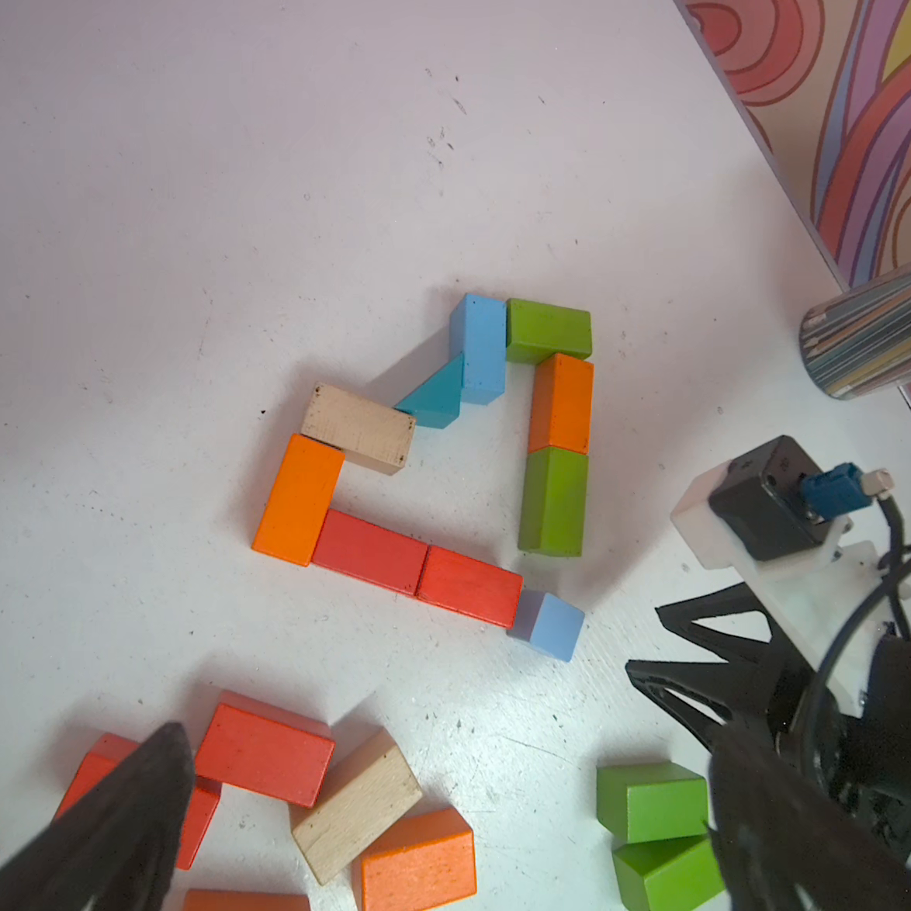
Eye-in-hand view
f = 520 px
Tell me the along-axis distance from the gripper's tips to the orange brick located at [417, 867]. Report lengths in cm. around 8.0 centimeters
Teleop check — nudging the hand 20 centimeters forward, would it still be short of the plain block located at [370, 790]? Write 1 for yes and 0 for no. 0
What is the lateral distance, with direction, from the gripper tips to the plain block located at [370, 790], in cm? left by 3.5 centimeters
Determine the left-right offset of the orange brick located at [417, 867] from the fingertips. Report lengths in cm. left by 1.3 centimeters
